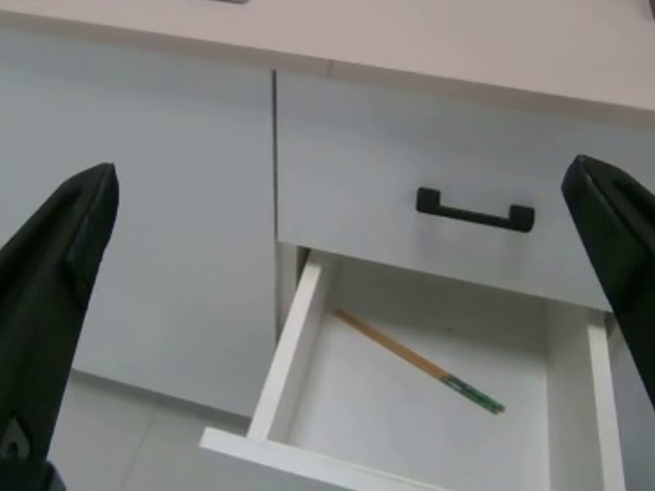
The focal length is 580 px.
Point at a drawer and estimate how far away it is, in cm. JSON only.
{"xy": [363, 426], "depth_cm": 67.6}
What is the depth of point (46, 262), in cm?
9.6
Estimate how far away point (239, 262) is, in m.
0.664
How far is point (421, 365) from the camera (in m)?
0.724
